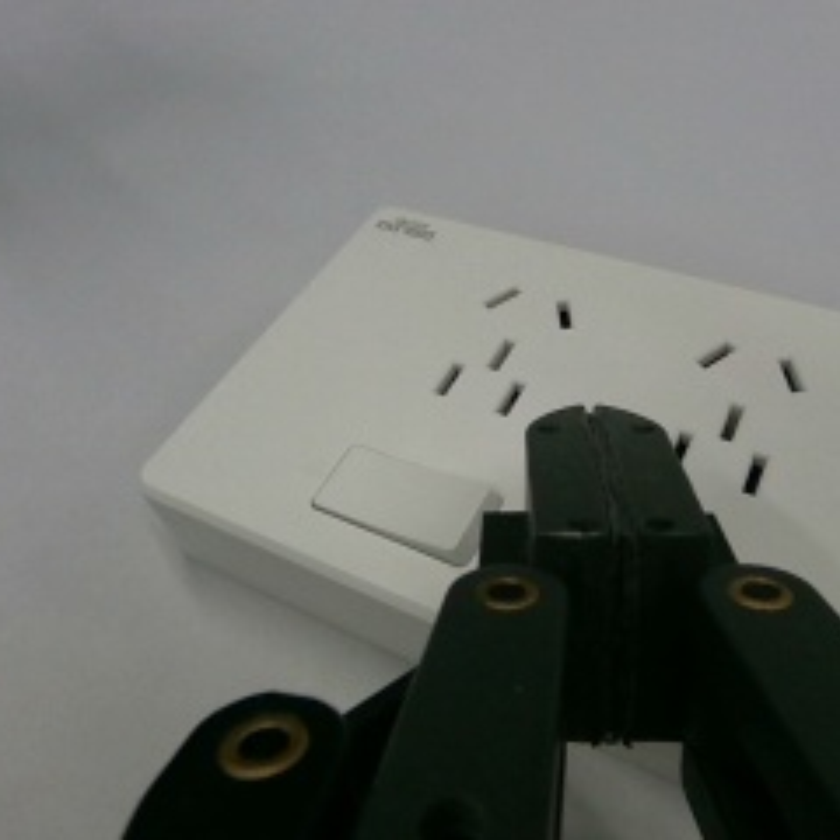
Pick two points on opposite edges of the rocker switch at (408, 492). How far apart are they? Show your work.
True span ≈ 1.3 cm
Edge pixels: (392, 538), (419, 466)
Span in pixels = √((419 - 392)² + (538 - 466)²) = 77 px
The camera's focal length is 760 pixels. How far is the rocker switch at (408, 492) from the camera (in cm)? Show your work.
Distance from the camera = focal length × true span / span in pixels = 760 × 1.3 / 77 = 12.8 cm
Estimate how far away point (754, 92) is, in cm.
24.2
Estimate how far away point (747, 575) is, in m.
0.07
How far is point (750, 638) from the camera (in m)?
0.06
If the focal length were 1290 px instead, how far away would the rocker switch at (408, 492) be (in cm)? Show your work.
Distance from the camera = focal length × true span / span in pixels = 1290 × 1.3 / 77 = 21.8 cm
